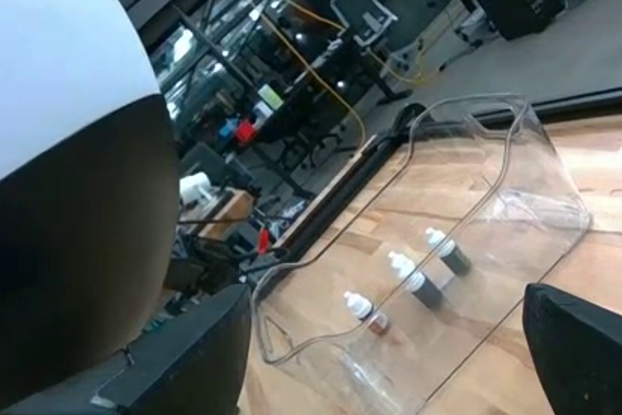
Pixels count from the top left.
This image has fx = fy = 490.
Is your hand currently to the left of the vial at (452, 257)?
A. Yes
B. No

A

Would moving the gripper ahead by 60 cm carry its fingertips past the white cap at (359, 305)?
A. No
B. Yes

B

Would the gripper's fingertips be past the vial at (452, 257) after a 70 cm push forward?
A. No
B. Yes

B

